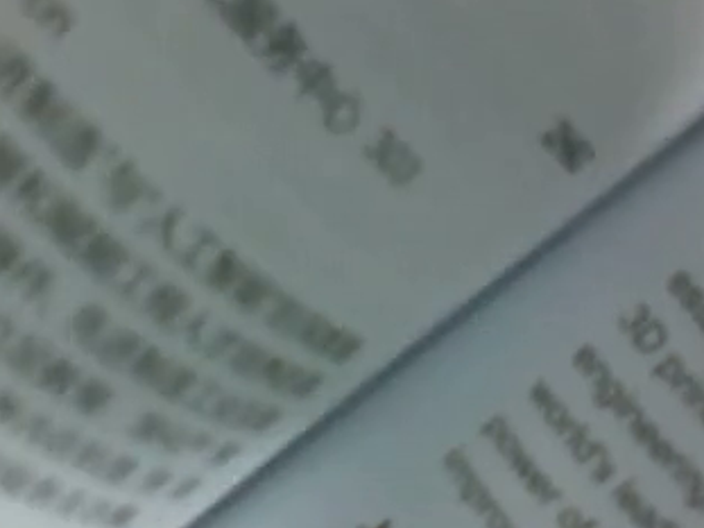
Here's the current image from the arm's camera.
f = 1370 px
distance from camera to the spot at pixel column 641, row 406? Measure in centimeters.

I'd say 11.3 centimetres.

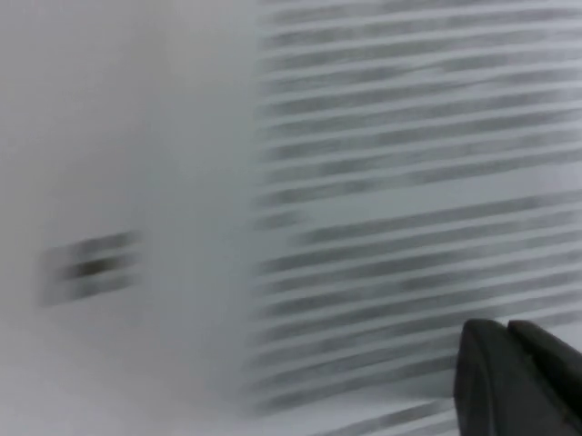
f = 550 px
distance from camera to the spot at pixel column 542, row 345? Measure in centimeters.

I'd say 9.8 centimetres.

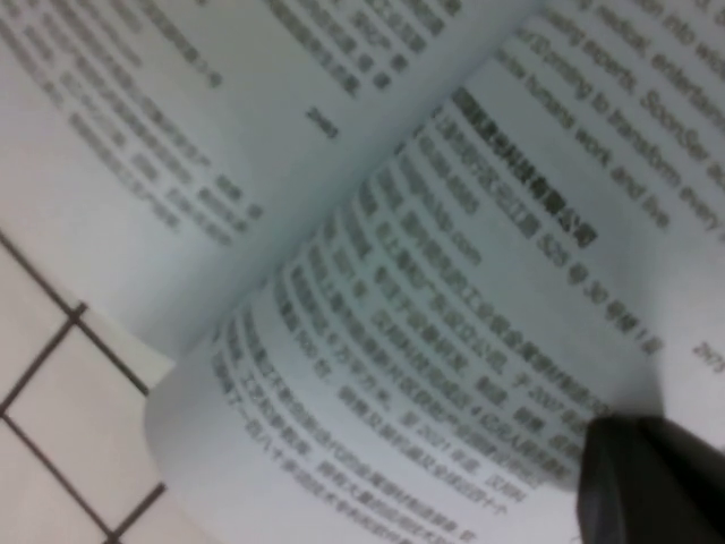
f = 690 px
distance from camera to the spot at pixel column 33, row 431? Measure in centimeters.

I'd say 22.2 centimetres.

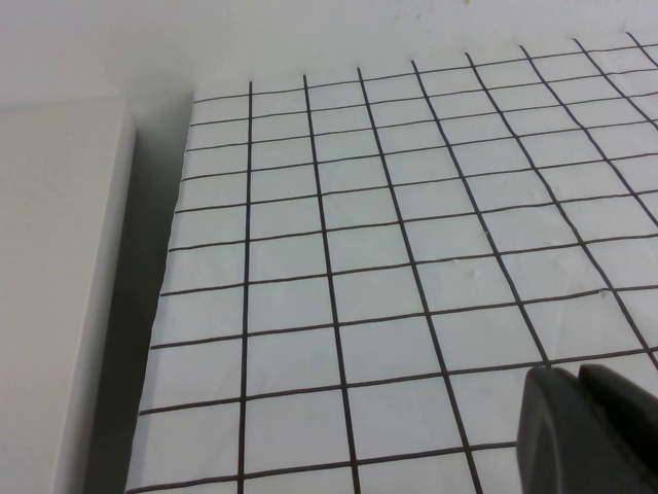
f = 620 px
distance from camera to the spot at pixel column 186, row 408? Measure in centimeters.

I'd say 30.7 centimetres.

